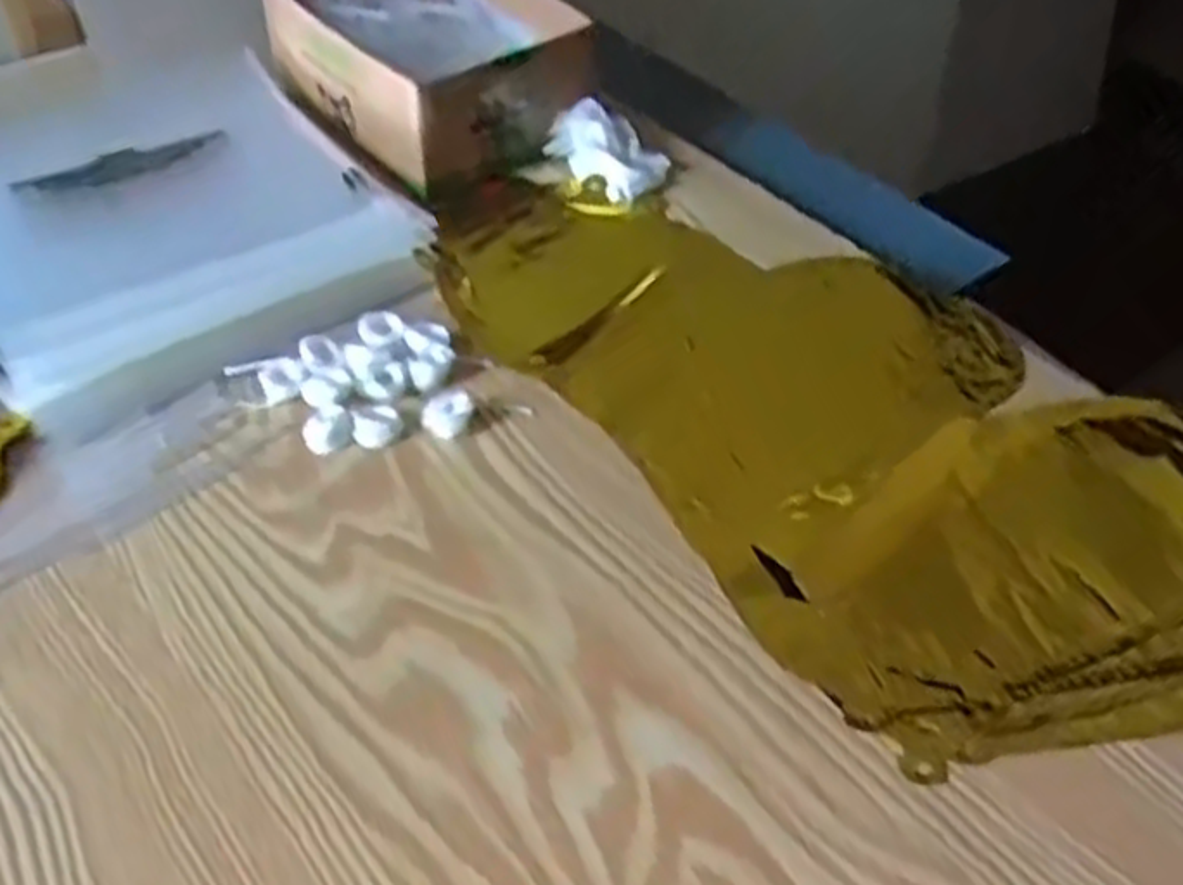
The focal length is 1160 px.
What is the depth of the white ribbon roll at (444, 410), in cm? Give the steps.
Opposite edges: (429, 432), (468, 393)
Real size: about 2.4 cm
Size in pixels = sqrt((468 - 429)^2 + (432 - 393)^2) = 55 px
Distance from the camera = focal length * real size / size in pixels = 1160 * 2.4 / 55 = 50.6 cm
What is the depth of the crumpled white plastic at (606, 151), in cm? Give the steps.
Opposite edges: (561, 112), (650, 193)
Real size: about 6.9 cm
Size in pixels = sqrt((650 - 561)^2 + (193 - 112)^2) = 120 px
Distance from the camera = focal length * real size / size in pixels = 1160 * 6.9 / 120 = 66.7 cm
